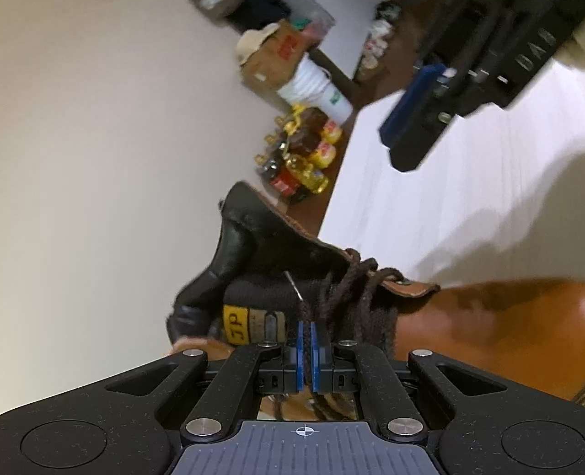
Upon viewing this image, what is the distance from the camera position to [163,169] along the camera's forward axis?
5.017 feet

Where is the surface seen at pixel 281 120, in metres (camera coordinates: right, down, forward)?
(-0.062, -0.657, 1.861)

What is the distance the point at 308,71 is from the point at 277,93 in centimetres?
22.3

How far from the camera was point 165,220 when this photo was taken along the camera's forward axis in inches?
59.25

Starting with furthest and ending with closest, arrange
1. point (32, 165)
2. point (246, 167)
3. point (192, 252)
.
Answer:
point (246, 167) → point (192, 252) → point (32, 165)

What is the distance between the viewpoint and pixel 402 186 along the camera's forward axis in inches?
15.03

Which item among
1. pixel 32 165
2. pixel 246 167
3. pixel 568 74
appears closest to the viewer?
pixel 568 74

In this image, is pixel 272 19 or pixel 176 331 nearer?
pixel 176 331

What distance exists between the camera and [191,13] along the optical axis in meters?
1.712

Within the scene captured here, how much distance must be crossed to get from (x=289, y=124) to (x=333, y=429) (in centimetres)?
177.9

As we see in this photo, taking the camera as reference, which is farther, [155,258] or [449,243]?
[155,258]

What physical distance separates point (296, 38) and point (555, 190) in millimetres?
1955

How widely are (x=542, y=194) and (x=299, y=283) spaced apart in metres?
0.216

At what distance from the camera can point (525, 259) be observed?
0.224 meters

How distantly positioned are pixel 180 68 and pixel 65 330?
1.418 m

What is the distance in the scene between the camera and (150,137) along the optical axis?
149.9 cm

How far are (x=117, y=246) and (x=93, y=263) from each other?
0.426 feet

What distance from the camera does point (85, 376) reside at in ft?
3.796

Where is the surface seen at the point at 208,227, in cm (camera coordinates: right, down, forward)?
(-40.6, -4.8, 163.8)

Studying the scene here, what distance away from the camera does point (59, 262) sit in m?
1.172

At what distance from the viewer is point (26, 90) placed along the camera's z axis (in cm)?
110.4

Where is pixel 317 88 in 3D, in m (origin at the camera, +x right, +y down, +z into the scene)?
(0.140, -0.861, 1.851)
